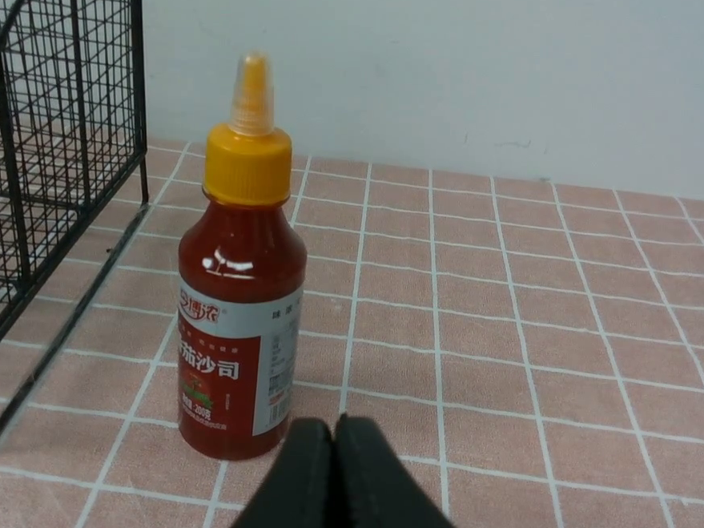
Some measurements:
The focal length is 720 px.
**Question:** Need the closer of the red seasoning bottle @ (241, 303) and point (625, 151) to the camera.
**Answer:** red seasoning bottle @ (241, 303)

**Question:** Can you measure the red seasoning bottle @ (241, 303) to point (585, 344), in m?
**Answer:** 0.240

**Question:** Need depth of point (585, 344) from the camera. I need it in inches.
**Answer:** 16.9

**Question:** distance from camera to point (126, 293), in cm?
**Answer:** 42.3

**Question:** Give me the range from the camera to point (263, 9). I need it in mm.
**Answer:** 545

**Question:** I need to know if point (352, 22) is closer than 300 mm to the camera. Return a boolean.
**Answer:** false

